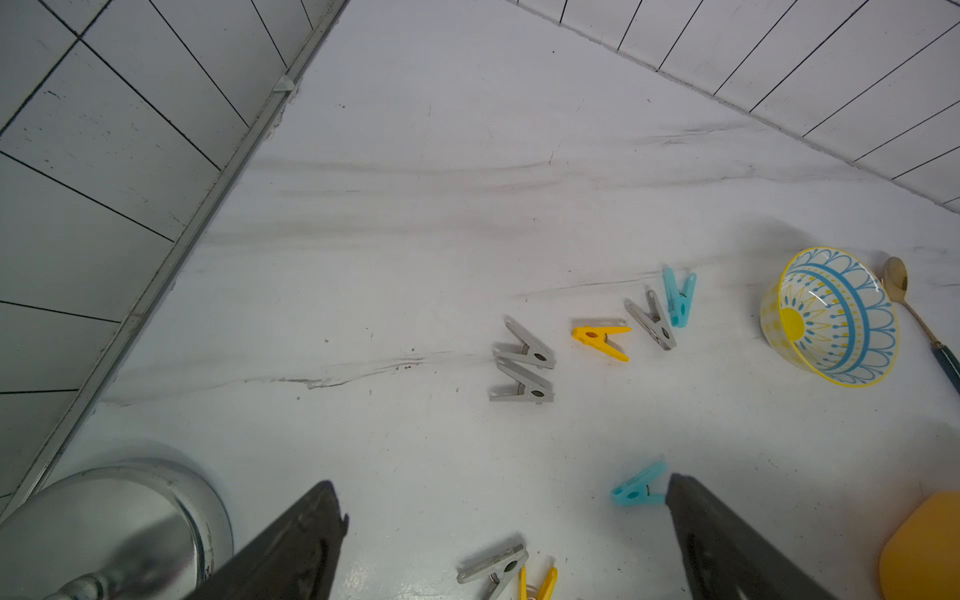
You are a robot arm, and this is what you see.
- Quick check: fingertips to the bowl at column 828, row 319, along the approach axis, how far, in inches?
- about 9.3 in
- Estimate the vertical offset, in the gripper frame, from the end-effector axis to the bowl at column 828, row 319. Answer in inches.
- down by 3.3 in
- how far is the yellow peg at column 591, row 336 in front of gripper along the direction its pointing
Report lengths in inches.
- about 8.1 in
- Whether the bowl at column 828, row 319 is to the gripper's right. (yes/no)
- yes
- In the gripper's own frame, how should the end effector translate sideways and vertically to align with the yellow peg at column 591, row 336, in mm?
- right by 92 mm, down by 82 mm
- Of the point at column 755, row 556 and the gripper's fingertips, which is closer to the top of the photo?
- the gripper's fingertips
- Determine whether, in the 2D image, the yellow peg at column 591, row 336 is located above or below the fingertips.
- above
